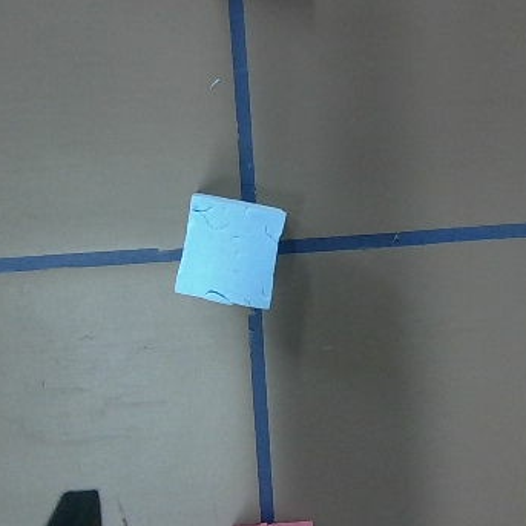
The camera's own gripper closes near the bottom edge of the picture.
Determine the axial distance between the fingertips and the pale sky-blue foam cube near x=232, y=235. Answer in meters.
Approx. 0.275 m.
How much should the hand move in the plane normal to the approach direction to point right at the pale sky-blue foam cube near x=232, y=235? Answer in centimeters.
Left by 3.1 cm; up by 3.3 cm.
